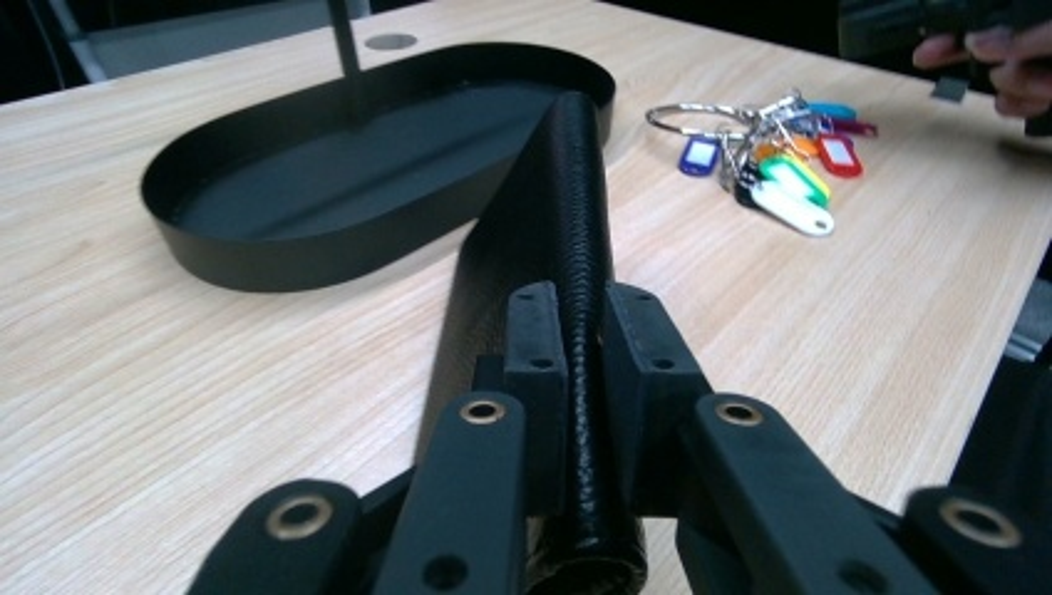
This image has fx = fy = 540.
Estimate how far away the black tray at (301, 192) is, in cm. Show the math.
Physical span: about 28.0 cm
Edges: (164, 238), (614, 88)
Apparent span = sqrt((614 - 164)^2 + (238 - 88)^2) = 474 px
Distance = focal length * physical span / apparent span = 540 * 28.0 / 474 = 31.9 cm
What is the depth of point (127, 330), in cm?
23.2
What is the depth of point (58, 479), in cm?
18.1
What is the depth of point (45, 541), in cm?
16.7
